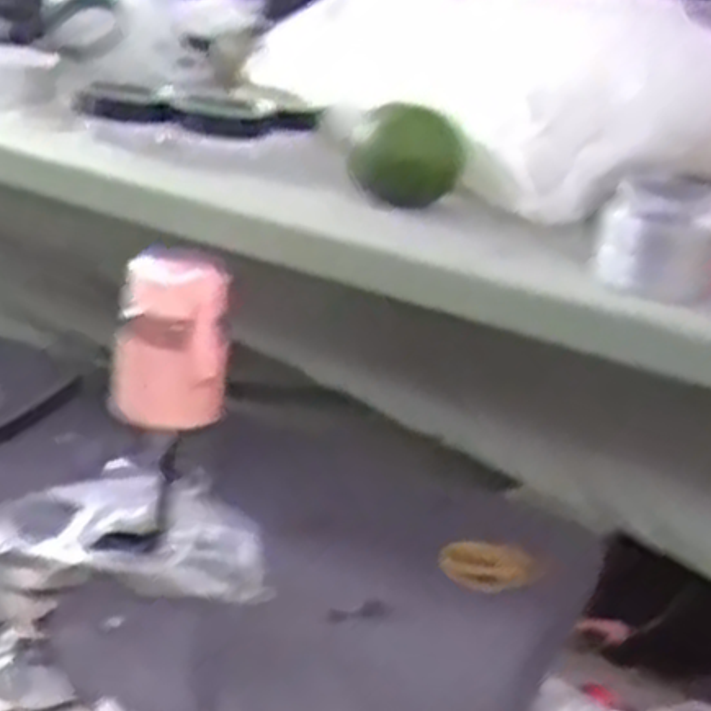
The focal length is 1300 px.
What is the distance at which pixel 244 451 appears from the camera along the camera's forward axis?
940 millimetres

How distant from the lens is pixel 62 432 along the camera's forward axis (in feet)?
2.89

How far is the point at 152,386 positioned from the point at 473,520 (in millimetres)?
253

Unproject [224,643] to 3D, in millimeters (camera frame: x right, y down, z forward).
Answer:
(-67, 148, 659)

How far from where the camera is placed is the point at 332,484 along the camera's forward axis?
93.5cm

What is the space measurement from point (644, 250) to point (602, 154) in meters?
0.22

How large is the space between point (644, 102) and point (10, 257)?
1.662ft

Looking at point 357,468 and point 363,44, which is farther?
point 363,44

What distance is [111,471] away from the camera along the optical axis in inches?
30.84

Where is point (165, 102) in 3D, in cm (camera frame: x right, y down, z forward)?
(-13.1, -17.3, 90.3)

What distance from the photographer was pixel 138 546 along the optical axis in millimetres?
707

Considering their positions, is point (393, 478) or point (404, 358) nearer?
point (404, 358)

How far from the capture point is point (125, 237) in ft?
3.02

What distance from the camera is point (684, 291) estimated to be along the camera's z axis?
748 mm

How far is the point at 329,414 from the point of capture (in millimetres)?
924

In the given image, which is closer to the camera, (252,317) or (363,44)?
(252,317)

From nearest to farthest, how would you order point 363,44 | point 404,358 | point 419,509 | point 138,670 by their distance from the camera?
point 138,670 → point 404,358 → point 419,509 → point 363,44

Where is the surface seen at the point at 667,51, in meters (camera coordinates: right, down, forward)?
(0.197, -0.192, 0.857)

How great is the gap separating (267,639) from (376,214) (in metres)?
0.30

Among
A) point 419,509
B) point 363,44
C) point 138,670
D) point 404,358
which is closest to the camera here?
point 138,670

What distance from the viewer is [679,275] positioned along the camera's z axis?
2.459ft

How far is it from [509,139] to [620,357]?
25.8 centimetres

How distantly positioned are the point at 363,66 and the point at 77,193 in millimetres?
278
